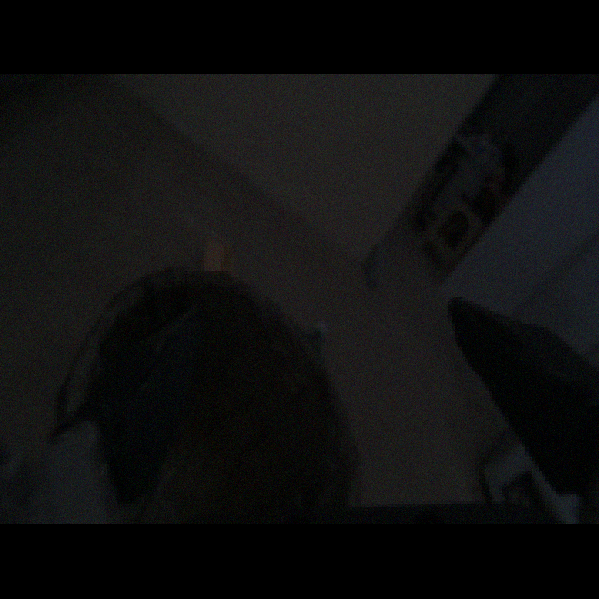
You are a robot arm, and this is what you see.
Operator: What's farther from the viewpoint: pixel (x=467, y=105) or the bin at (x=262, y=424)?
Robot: pixel (x=467, y=105)
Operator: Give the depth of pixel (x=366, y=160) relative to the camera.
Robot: 4.4 ft
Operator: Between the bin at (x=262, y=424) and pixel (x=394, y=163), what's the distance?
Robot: 4.0 ft
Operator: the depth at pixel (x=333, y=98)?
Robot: 3.9 ft
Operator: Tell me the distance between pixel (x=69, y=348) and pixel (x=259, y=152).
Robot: 3.2 ft
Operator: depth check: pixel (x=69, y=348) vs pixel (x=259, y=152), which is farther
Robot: pixel (x=259, y=152)
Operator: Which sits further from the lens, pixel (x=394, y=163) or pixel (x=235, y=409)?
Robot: pixel (x=394, y=163)
